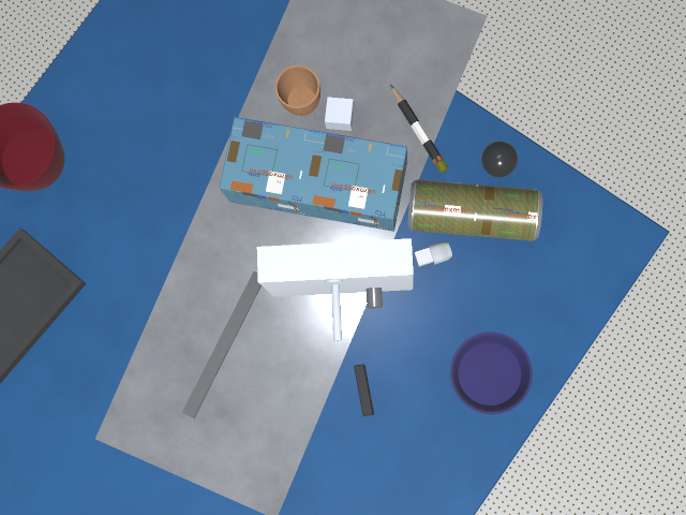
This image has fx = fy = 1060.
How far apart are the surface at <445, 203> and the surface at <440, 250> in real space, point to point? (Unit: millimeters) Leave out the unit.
55
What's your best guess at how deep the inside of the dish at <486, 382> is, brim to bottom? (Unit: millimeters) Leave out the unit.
21
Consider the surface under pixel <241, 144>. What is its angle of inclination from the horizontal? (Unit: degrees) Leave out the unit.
0
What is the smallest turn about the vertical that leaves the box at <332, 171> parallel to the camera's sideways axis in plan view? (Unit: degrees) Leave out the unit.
11
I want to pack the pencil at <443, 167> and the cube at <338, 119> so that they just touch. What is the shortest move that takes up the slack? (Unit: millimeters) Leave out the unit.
44
